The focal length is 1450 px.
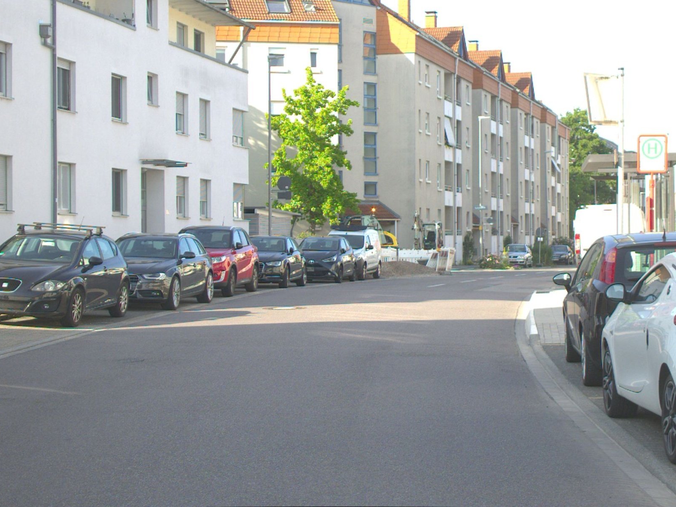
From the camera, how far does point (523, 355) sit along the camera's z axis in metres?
17.5

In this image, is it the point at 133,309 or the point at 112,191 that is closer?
the point at 133,309

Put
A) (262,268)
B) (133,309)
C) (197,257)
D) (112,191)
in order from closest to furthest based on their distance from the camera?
1. (133,309)
2. (197,257)
3. (262,268)
4. (112,191)

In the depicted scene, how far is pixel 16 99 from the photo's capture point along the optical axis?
115ft

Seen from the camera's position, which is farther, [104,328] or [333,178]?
[333,178]

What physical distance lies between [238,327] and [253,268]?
478 inches

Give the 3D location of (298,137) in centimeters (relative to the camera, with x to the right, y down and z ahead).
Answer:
(-199, -586, 7381)

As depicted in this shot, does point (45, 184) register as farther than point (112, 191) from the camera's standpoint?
No

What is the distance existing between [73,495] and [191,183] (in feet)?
131

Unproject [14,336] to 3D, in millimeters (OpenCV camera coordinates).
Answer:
(-4429, 1128, 19804)

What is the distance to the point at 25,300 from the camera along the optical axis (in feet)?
71.2

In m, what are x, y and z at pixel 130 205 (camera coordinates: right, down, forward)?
(-6.14, -1.42, 42.74)

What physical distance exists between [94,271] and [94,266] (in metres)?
0.11

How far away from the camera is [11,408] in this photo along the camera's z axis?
12.3m

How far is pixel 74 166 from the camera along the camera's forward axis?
3881 centimetres

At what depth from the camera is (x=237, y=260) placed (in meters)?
32.6

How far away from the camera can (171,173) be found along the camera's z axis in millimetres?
46123

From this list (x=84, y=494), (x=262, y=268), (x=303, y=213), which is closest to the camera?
(x=84, y=494)

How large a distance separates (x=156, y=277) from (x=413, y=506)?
1924 cm

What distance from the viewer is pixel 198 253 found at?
1113 inches

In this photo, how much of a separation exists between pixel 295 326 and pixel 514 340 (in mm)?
3632

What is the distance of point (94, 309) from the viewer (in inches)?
895

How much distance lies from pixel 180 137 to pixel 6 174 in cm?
1211
